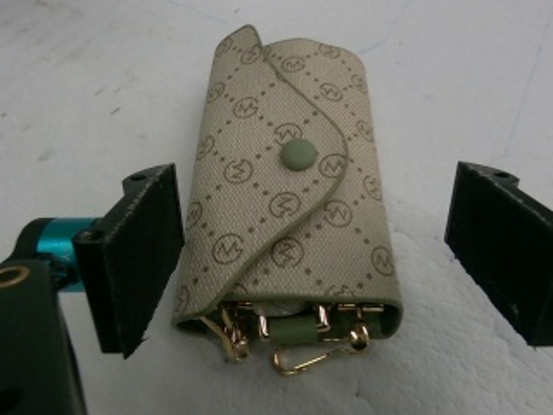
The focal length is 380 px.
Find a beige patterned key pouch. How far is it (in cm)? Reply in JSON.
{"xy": [289, 277], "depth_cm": 9.5}
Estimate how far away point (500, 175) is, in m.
0.093
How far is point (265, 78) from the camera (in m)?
0.120
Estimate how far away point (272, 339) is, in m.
0.099
